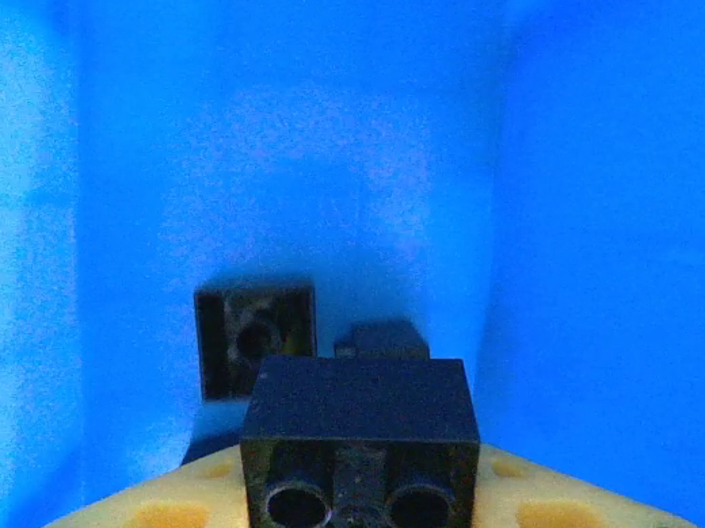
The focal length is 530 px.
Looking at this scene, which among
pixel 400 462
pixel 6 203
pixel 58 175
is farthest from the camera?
pixel 58 175

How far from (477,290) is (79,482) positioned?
0.456 feet

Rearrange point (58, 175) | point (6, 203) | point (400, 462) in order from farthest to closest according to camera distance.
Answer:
1. point (58, 175)
2. point (6, 203)
3. point (400, 462)

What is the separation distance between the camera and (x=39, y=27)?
0.14 m

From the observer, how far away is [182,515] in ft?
0.23

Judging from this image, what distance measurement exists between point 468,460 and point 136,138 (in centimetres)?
13.4

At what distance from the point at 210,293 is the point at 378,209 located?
0.06 meters

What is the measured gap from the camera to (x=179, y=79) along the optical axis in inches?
6.14

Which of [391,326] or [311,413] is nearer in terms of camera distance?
[311,413]

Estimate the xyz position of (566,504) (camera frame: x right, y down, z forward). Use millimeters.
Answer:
(28, 32, 69)

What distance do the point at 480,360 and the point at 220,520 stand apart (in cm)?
12.2

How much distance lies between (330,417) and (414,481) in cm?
1.4

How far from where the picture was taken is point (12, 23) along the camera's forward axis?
12.5cm

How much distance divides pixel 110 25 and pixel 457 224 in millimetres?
117

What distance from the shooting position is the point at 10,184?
12.6cm

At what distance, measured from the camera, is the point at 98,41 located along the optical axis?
0.499 ft

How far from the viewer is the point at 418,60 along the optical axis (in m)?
0.16

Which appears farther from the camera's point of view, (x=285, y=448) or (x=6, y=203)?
(x=6, y=203)

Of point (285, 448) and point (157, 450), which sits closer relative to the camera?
point (285, 448)

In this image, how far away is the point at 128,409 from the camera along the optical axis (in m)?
0.17

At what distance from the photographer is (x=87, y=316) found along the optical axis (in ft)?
0.53

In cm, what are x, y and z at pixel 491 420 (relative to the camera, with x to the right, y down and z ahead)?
(4.3, 4.8, 16.3)

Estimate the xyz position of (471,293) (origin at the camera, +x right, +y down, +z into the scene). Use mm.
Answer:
(38, 9, 170)
